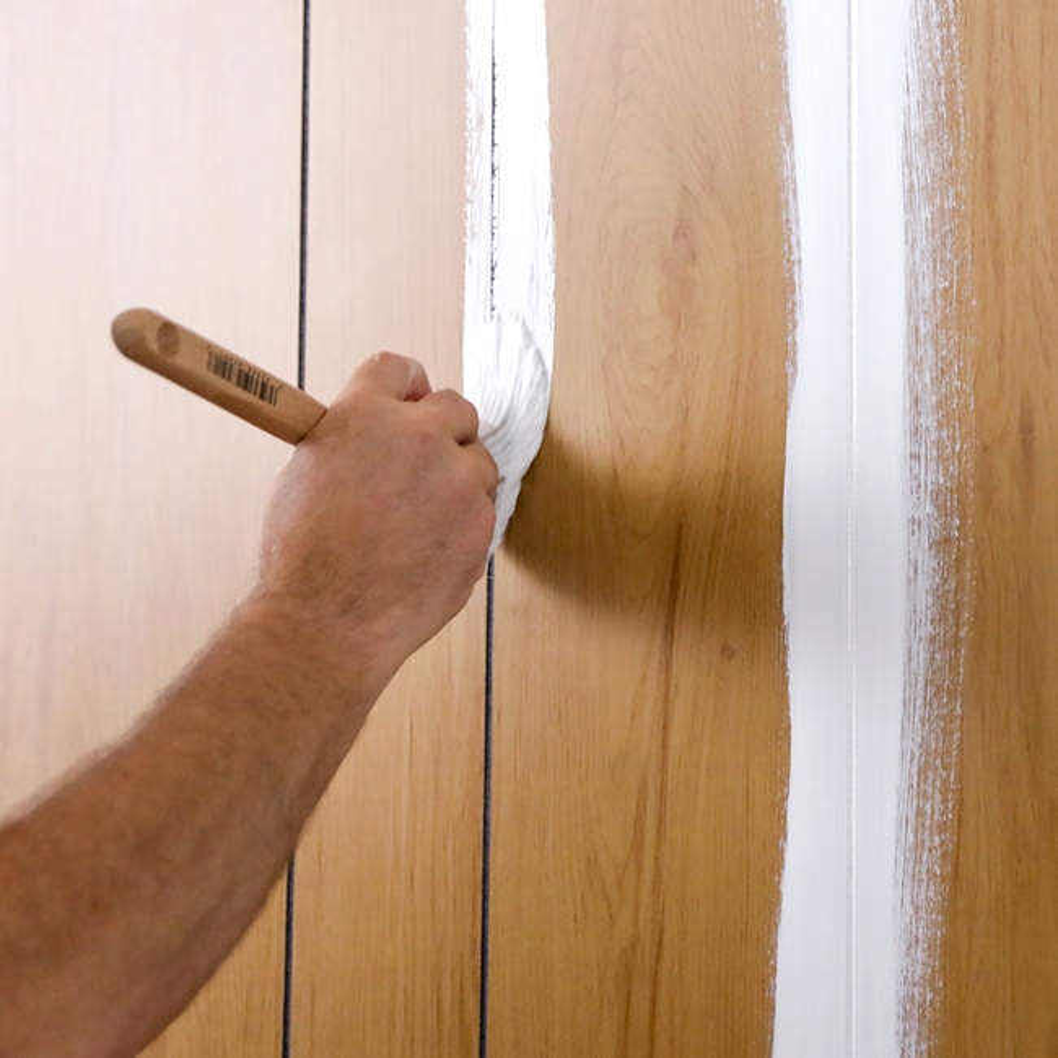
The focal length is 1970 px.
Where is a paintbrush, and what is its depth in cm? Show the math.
Pixel: (303, 410)
Edge pixels: (114, 342), (541, 433)
Size in the image = sqrt((541 - 114)^2 + (433 - 342)^2) = 437 px
True size: about 18.0 cm
Depth = focal length * true size / size in the image = 1970 * 18.0 / 437 = 81.1 cm
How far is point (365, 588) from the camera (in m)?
0.84
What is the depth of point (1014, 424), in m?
0.86
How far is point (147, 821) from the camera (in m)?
0.74
